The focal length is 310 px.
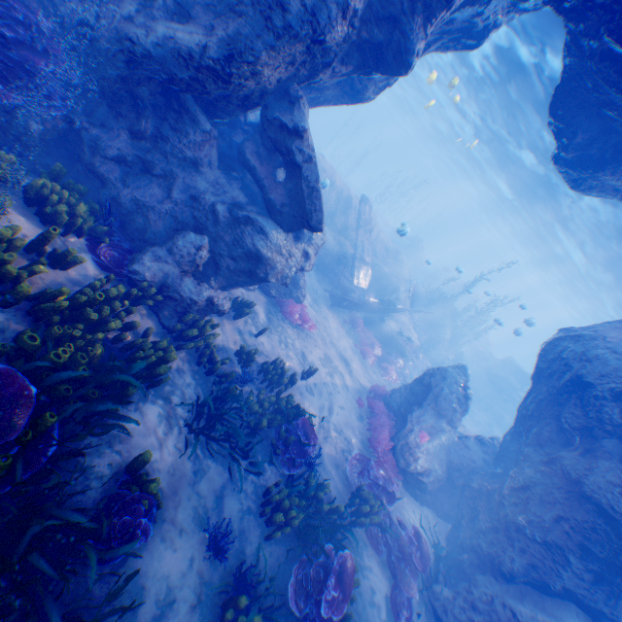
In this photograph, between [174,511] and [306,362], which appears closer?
[174,511]

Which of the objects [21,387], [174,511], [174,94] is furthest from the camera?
[174,94]

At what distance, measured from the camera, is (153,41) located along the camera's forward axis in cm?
563

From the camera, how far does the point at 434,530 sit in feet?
34.9

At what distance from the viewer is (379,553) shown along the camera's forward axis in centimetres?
821

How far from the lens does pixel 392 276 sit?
22.0 meters

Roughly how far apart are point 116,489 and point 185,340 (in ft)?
11.5

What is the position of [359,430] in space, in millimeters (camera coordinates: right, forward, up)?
(1710, 11055, -4232)

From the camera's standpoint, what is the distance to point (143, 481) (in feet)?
15.2

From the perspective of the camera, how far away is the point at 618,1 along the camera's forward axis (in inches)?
191

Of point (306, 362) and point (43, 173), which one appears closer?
point (43, 173)

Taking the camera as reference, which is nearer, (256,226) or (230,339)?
(256,226)

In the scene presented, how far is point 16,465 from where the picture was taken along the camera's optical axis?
332 cm

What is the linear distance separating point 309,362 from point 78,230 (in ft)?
25.6

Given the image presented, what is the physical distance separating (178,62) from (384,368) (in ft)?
50.8

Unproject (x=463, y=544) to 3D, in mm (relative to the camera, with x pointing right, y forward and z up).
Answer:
(4711, 9633, -7240)

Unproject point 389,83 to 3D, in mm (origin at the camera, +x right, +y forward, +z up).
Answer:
(2419, 9617, 7048)

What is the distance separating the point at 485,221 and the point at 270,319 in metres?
58.8

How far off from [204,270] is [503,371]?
33837 millimetres

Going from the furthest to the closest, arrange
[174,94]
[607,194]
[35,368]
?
[607,194] → [174,94] → [35,368]

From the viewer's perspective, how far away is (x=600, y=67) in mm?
5883

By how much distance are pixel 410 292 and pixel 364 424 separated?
14.6 metres

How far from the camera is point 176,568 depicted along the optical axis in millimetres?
4773
